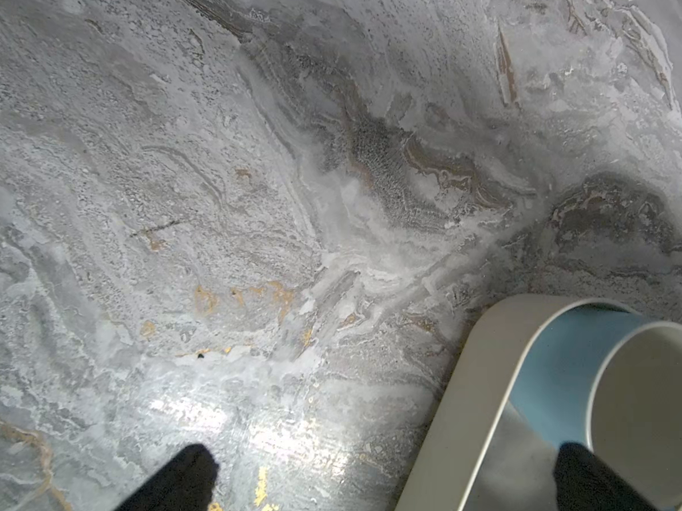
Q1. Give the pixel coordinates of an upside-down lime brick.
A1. I can't answer that: there isn't an upside-down lime brick in the photo.

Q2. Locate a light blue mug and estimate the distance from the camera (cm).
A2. (559,366), 17.8 cm

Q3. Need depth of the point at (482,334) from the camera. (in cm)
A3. 23.7 cm

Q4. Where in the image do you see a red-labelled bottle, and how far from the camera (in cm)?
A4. I don't see a red-labelled bottle.

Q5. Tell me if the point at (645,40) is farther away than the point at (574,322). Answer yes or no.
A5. yes

